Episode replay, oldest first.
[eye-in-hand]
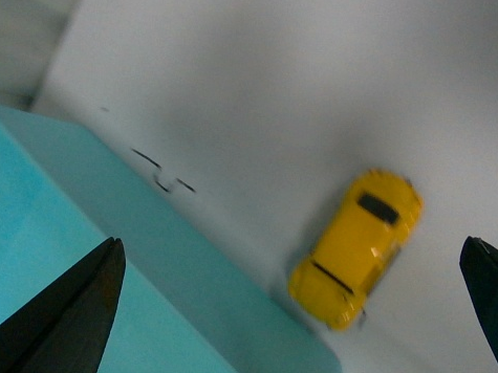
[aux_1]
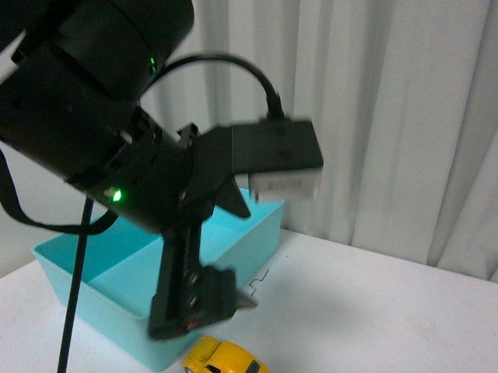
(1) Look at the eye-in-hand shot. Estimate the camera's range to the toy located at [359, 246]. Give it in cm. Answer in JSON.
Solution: {"answer_cm": 23.9}
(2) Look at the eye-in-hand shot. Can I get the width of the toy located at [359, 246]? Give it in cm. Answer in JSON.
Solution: {"answer_cm": 4.3}
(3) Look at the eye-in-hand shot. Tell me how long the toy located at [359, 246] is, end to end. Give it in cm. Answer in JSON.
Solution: {"answer_cm": 10.4}
